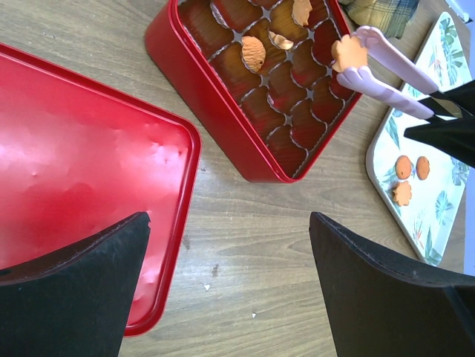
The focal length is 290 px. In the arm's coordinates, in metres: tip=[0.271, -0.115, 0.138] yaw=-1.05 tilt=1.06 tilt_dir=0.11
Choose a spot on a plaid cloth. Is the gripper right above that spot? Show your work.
Plaid cloth: at (390, 15)
Going straight down, the gripper lands at: (149, 210)
Gap right in the image: about 0.307 m
Gap up in the image: about 0.256 m
Image right, in the arm's axes = (cos(yaw), sin(yaw)) = (cos(-1.05), sin(-1.05)) = (0.498, -0.867)
Image up, in the arm's axes = (-sin(yaw), cos(yaw)) = (0.867, 0.498)
Move = gap right * image right + gap up * image up = 0.307 * (0.498, -0.867) + 0.256 * (0.867, 0.498) = (0.375, -0.139) m
New position = tip + move = (0.271, -0.115) + (0.375, -0.139) = (0.646, -0.254) m
Distance to move = sqrt(0.375^2 + (-0.139)^2) = 0.400 m
Lined up (within 0.02 m)? 0.400 >= 0.02, so no
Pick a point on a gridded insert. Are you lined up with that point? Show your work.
Gridded insert: at (294, 102)
Going straight down, the gripper lands at: (149, 210)
Gap right in the image: about 0.141 m
Gap up in the image: about 0.109 m
Image right, in the arm's axes = (cos(yaw), sin(yaw)) = (cos(-1.05), sin(-1.05)) = (0.498, -0.867)
Image up, in the arm's axes = (-sin(yaw), cos(yaw)) = (0.867, 0.498)
Move = gap right * image right + gap up * image up = 0.141 * (0.498, -0.867) + 0.109 * (0.867, 0.498) = (0.165, -0.068) m
New position = tip + move = (0.271, -0.115) + (0.165, -0.068) = (0.436, -0.183) m
Distance to move = sqrt(0.165^2 + (-0.068)^2) = 0.178 m
Lined up (within 0.02 m)? 0.178 >= 0.02, so no
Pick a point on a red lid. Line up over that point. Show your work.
Red lid: at (91, 155)
Going straight down, the gripper lands at: (149, 210)
Gap right in the image: about -0.046 m
Gap up in the image: about 0.042 m
Image right, in the arm's axes = (cos(yaw), sin(yaw)) = (cos(-1.05), sin(-1.05)) = (0.498, -0.867)
Image up, in the arm's axes = (-sin(yaw), cos(yaw)) = (0.867, 0.498)
Move = gap right * image right + gap up * image up = -0.046 * (0.498, -0.867) + 0.042 * (0.867, 0.498) = (0.014, 0.061) m
New position = tip + move = (0.271, -0.115) + (0.014, 0.061) = (0.285, -0.054) m
Distance to move = sqrt(0.014^2 + 0.061^2) = 0.063 m
Lined up already (within 0.02 m)? 0.063 >= 0.02, so no
